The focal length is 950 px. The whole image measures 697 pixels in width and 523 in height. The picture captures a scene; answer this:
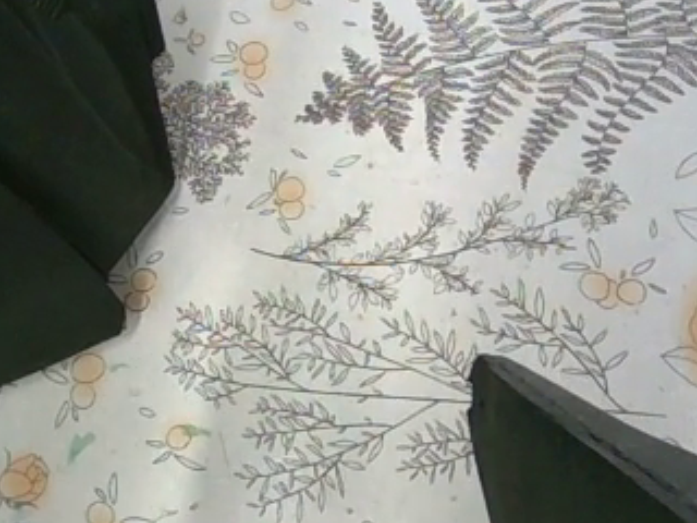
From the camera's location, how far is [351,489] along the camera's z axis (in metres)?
0.294

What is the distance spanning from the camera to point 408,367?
304 millimetres

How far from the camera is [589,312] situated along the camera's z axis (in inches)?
11.85

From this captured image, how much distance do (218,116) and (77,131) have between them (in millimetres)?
100

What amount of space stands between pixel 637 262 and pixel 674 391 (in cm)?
4.1

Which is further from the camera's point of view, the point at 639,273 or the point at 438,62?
the point at 438,62

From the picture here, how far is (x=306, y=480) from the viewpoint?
0.297 meters

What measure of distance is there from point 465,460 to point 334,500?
4.2 centimetres

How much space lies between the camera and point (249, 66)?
1.161ft

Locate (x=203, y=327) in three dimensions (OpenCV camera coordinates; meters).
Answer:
(-0.050, 0.023, 0.320)

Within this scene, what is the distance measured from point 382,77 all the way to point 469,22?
0.036 meters

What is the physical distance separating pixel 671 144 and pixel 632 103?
19 millimetres

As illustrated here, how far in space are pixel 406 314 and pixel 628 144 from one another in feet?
0.294

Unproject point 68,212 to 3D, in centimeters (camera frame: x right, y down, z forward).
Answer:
(-8.3, -1.5, 27.1)

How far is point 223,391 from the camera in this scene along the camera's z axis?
1.022 ft

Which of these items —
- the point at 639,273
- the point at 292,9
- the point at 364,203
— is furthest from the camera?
the point at 292,9

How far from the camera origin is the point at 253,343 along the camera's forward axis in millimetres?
316

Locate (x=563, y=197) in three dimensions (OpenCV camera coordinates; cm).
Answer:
(6.7, -2.1, 31.5)

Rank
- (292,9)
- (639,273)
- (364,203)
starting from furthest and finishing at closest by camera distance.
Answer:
(292,9) > (364,203) > (639,273)

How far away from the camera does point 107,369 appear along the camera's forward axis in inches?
12.65

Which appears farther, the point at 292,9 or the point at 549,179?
the point at 292,9

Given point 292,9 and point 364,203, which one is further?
point 292,9

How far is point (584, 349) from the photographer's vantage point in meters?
0.297
